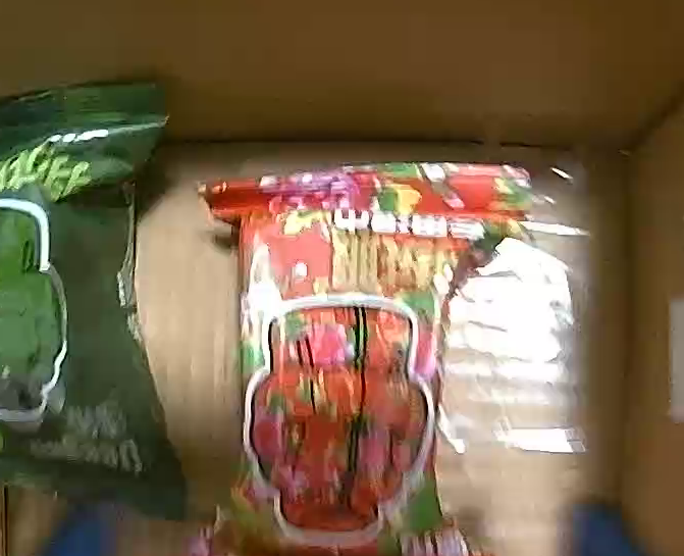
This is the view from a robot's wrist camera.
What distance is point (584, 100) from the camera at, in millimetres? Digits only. 141
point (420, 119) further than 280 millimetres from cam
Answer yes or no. no
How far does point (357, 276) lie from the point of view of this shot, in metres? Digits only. 0.149
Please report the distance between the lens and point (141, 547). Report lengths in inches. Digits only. 6.7
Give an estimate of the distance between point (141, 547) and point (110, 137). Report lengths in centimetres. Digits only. 11.8
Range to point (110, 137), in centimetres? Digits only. 14.8
